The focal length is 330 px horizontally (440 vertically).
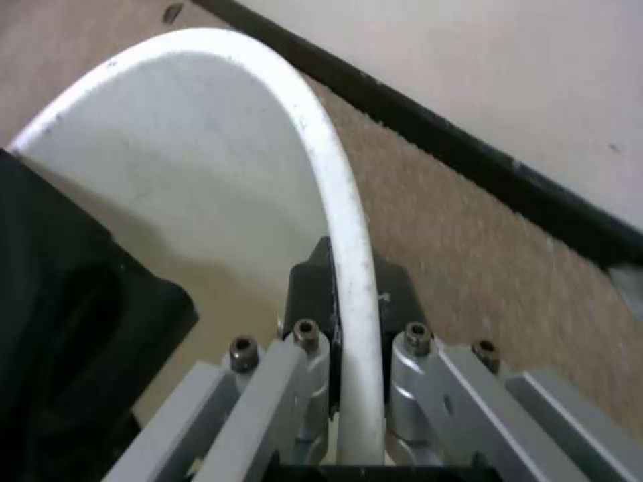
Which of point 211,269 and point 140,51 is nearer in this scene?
point 140,51

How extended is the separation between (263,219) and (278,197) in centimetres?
2.2

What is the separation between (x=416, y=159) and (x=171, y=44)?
1.213ft

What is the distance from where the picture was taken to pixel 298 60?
22.18 inches

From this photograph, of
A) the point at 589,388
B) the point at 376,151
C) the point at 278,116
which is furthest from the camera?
the point at 376,151

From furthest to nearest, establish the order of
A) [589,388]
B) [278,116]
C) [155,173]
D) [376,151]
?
[376,151] → [589,388] → [155,173] → [278,116]

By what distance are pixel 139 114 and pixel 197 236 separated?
70 mm

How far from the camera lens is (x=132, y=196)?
0.688 feet

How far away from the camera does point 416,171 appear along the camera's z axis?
0.46 m

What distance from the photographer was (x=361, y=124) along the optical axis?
50.4 cm

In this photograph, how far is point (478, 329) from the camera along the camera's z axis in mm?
385

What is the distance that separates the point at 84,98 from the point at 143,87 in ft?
0.11

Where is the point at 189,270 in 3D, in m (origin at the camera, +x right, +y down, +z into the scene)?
(-0.097, 0.015, 0.239)

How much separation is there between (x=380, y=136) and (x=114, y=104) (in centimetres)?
37.7

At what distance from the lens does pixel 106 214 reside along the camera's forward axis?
211mm

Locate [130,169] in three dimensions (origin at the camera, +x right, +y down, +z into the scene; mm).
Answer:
(-118, -34, 200)

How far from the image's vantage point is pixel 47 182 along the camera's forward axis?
19.1cm

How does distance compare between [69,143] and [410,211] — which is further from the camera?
[410,211]

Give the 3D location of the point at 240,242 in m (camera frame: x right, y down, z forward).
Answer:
(-0.055, -0.001, 0.222)

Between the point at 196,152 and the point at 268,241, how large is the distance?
0.193 feet

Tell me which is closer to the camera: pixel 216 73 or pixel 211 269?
pixel 216 73

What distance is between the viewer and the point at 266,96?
0.14m

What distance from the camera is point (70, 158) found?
0.19 m
